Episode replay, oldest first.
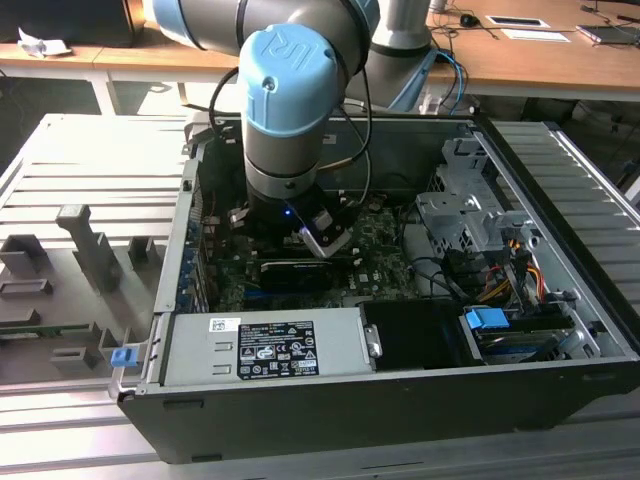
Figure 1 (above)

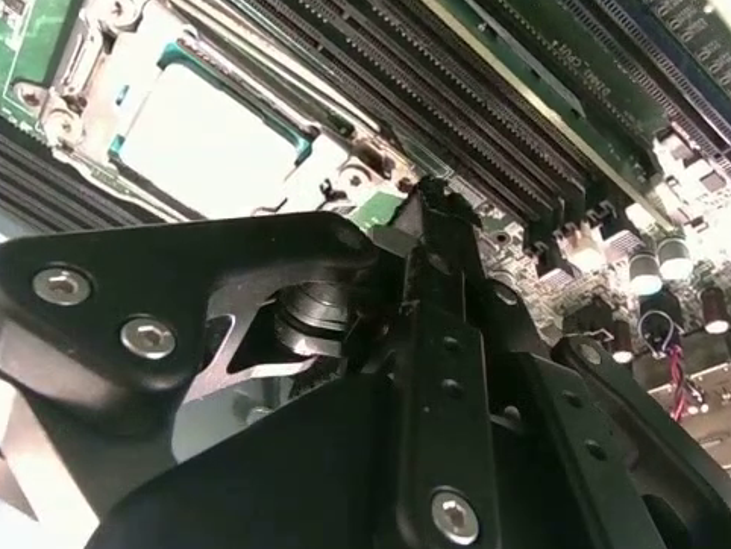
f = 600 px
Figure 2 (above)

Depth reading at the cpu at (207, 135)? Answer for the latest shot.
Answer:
about 0.157 meters
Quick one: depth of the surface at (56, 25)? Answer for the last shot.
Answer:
about 0.152 meters
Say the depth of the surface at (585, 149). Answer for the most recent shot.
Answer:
about 0.107 meters
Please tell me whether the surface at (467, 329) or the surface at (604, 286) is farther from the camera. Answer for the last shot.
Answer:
the surface at (604, 286)
